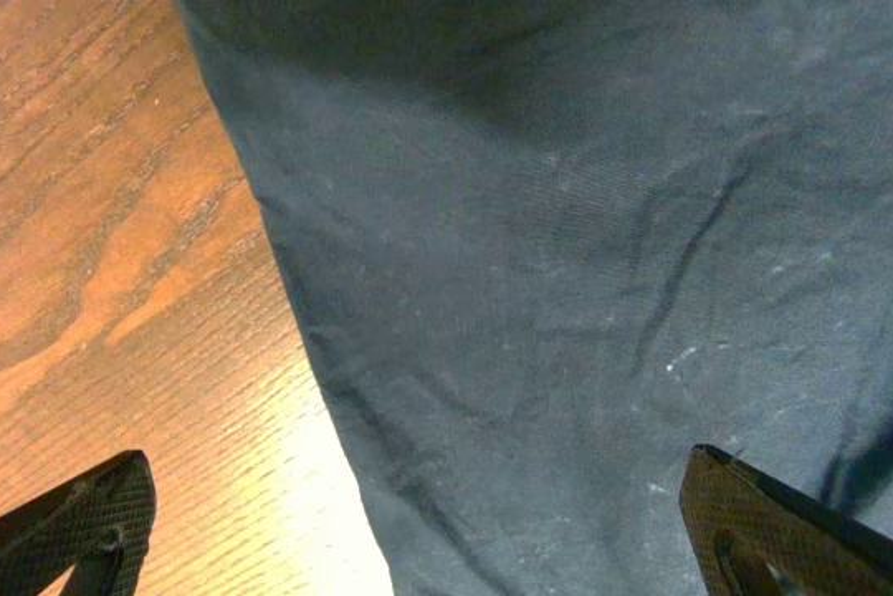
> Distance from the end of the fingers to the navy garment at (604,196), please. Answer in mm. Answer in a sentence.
The gap between the jaw tips and the navy garment at (604,196) is about 117 millimetres.
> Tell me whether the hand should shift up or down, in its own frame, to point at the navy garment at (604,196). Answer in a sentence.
In gripper coordinates, pointing straight at the navy garment at (604,196) requires the gripper to move up.
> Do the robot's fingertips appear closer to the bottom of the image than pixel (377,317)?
Yes.
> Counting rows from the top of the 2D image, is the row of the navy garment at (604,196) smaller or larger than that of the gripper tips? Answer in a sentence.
The row number is smaller for the navy garment at (604,196).
